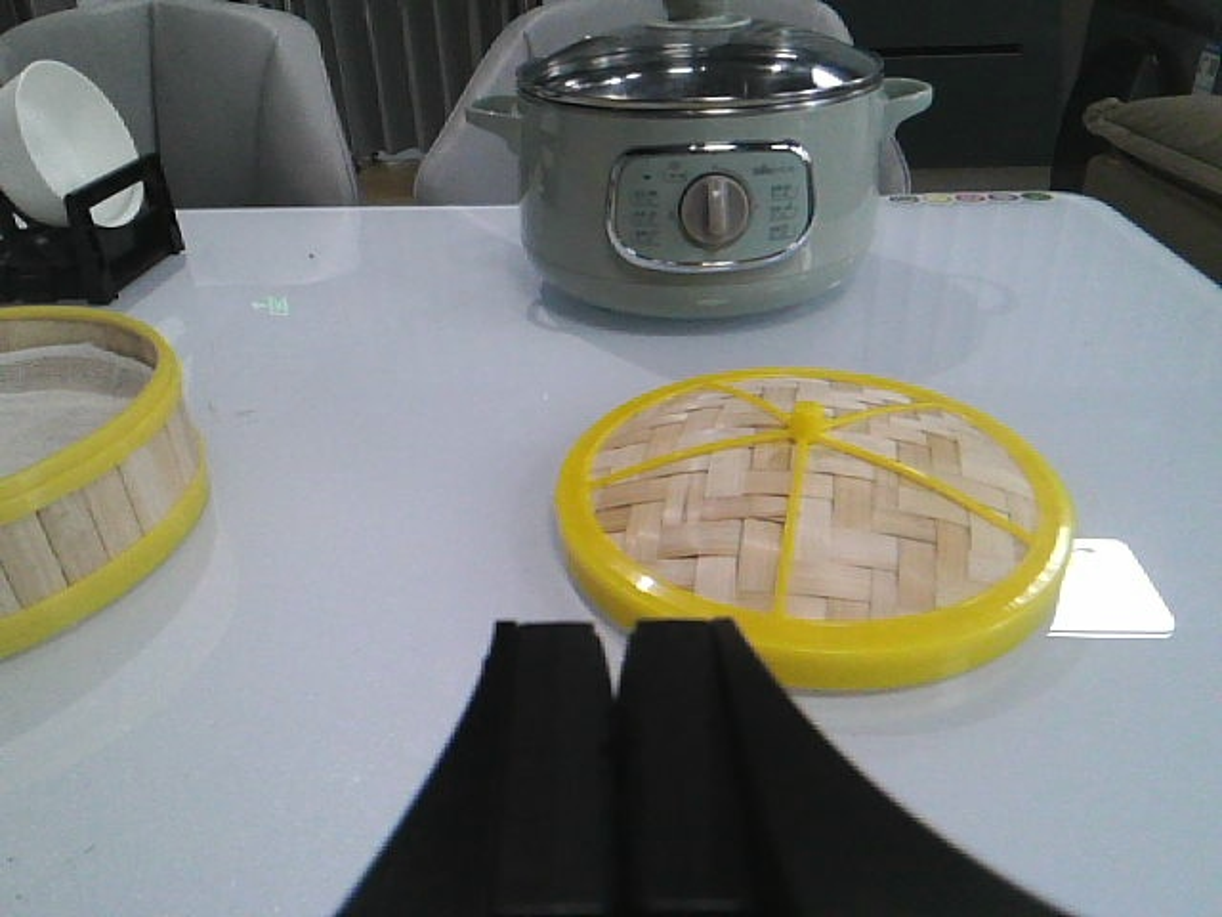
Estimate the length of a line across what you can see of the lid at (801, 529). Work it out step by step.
Real size ≈ 20.5 cm
Edge pixels: (560, 529), (1070, 529)
Size in pixels = 1070 − 560 = 510 px
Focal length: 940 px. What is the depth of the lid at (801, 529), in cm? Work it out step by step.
Distance from the camera = focal length × real size / size in pixels = 940 × 20.5 / 510 = 37.8 cm
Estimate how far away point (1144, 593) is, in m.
0.38
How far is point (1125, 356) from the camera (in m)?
0.56
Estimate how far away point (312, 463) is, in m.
0.48
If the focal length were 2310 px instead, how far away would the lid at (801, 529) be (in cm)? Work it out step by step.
Distance from the camera = focal length × real size / size in pixels = 2310 × 20.5 / 510 = 92.9 cm
